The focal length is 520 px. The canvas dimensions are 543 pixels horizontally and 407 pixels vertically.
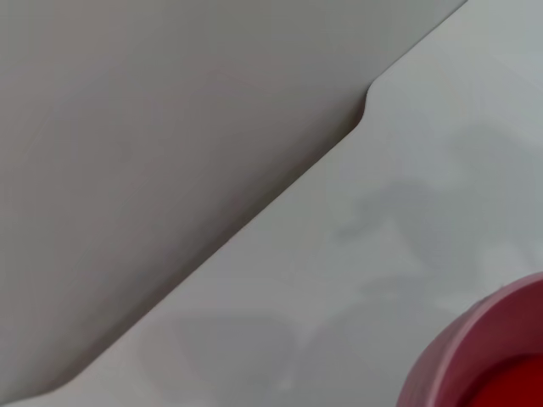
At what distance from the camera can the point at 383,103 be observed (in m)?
0.464

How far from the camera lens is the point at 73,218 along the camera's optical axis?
0.302m

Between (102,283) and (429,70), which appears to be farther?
(429,70)

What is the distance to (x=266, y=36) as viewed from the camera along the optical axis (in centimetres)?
33.8

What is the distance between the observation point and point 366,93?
48.6 cm

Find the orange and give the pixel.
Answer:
[524, 387]

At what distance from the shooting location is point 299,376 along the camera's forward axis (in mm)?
333

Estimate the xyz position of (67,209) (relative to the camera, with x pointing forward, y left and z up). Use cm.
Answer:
(29.6, 11.3, -0.2)

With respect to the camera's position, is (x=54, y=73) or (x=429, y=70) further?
(x=429, y=70)

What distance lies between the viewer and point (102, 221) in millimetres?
322

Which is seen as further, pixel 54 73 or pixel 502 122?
pixel 502 122

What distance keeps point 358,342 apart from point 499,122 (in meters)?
0.229

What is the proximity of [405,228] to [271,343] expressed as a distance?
5.20 inches

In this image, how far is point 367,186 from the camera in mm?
413

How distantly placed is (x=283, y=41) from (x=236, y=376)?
0.226 metres

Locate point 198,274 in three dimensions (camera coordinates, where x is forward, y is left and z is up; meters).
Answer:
(0.385, 0.050, -0.051)

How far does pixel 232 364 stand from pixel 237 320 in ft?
0.100

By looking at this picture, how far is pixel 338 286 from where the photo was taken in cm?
36.6
